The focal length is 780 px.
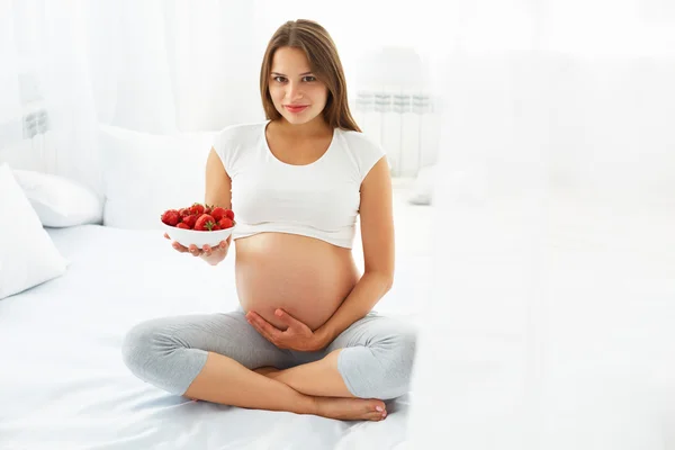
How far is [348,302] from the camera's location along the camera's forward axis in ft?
4.58

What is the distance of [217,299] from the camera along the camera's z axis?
1812mm

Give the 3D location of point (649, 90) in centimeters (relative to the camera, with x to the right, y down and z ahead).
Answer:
(26, -11, 65)

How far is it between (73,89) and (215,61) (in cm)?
48

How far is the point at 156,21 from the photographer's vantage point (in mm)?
2525

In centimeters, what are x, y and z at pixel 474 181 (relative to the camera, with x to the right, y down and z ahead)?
(13, -4, 73)

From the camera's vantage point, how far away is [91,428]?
1.21m

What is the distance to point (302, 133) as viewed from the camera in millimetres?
1474

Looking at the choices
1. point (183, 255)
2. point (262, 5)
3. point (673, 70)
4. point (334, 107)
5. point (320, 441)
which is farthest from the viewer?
point (262, 5)

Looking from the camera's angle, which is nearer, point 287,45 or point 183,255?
point 287,45

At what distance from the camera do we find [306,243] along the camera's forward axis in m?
1.39

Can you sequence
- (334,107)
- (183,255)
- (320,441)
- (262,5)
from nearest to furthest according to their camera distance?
(320,441) → (334,107) → (183,255) → (262,5)

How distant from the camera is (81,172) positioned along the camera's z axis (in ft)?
8.13

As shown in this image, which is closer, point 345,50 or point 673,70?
point 673,70

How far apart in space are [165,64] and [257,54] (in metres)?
0.30

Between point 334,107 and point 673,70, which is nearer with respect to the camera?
point 673,70

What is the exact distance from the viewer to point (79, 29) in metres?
2.42

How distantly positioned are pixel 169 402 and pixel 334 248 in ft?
1.29

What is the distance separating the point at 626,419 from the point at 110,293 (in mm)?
1367

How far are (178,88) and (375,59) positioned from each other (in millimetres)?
670

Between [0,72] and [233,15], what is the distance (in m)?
0.76

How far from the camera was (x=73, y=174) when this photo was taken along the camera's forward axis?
248 cm

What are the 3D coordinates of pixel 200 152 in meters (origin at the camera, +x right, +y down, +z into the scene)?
(-0.42, -0.22, 2.39)
